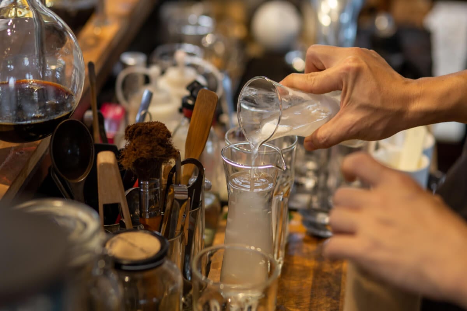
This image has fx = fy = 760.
Please tell me the depth of the small glass pitcher at (282, 112) as seen from the camera. (in centimetres)
Answer: About 68 centimeters
Please report the distance between the lens and the tall drinking glass at (278, 191). (in centimetres)
Answer: About 73 centimeters
Find the depth of the wooden spatula at (199, 129). (in centimetres)
Answer: About 66 centimeters
I'd like to know which is nearer the camera: the spot at pixel (30, 256) or the spot at pixel (20, 100).
Answer: The spot at pixel (30, 256)
What's the camera depth reading for the spot at pixel (230, 230) in centimetres?
Answer: About 64 centimeters
